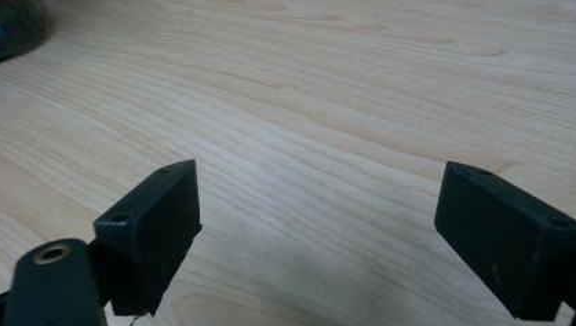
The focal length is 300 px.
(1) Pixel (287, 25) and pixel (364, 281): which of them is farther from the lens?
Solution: pixel (287, 25)
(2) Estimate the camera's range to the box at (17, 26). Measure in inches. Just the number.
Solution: 9.0
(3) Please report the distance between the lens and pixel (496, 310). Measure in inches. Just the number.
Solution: 4.3
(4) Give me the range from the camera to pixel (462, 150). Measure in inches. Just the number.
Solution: 6.0
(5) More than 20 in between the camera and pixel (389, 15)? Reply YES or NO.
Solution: NO
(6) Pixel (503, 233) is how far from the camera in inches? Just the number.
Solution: 2.8
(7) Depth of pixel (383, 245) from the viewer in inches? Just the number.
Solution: 5.0
